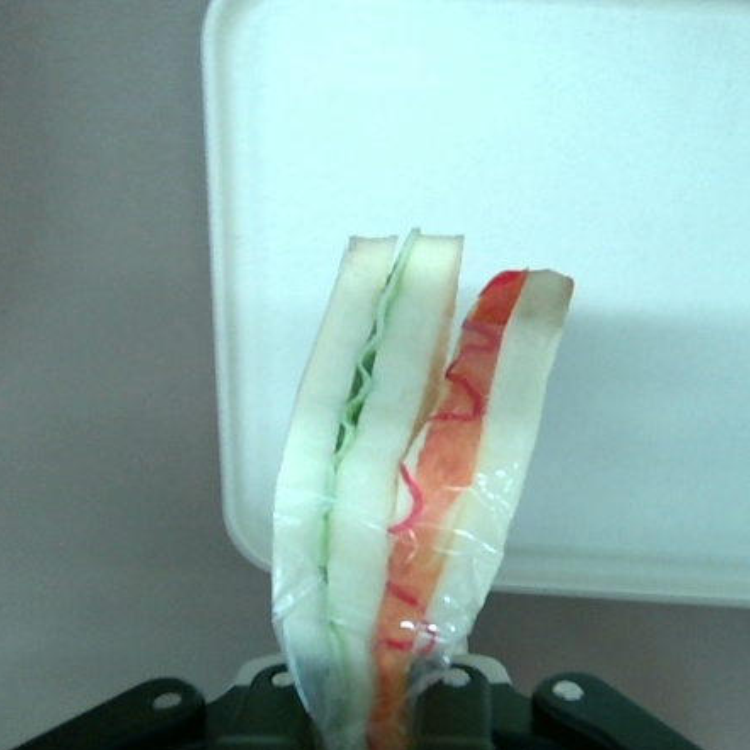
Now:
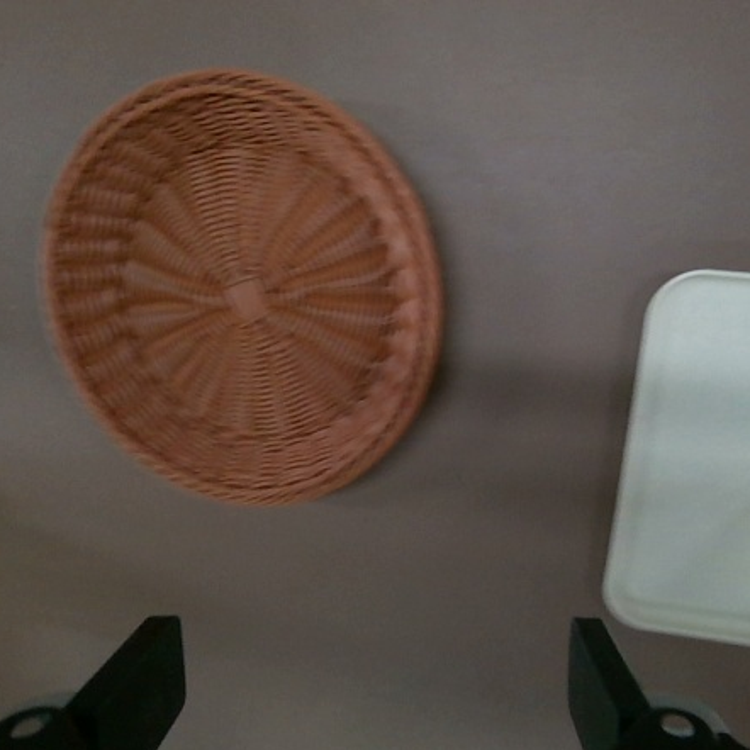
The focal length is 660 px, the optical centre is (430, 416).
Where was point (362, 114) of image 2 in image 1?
out of view
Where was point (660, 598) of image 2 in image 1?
hidden
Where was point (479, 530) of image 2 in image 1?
[36, 450]
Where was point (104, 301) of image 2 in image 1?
out of view
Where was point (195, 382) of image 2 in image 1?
out of view
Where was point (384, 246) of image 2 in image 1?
out of view
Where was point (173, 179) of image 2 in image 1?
out of view
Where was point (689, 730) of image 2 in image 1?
on the gripper
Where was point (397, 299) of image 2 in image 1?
out of view
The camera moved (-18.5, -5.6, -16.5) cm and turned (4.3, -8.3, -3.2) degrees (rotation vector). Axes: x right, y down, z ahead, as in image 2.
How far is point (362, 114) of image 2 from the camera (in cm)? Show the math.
Same point in image 1: out of view, so can't triangulate
Depth by eye ≈ 45.0 cm
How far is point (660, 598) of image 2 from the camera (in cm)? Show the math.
Same point in image 1: hidden, so can't triangulate
Depth by eye ≈ 49.3 cm
